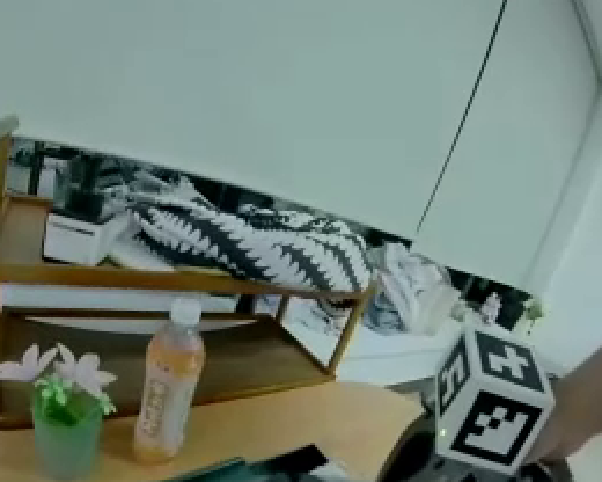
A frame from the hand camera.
What's the distance to pixel (589,223) from the camera position (cm)? Digits only.
271.8
For this image, determine the depth of pixel (522,212). I need it in cm. Digits only.
218.2
Which of pixel (225,469) and pixel (15,61) is at the front, depth-wise?
pixel (225,469)
Range to pixel (334,230) (cm)? Digits only.
70.1
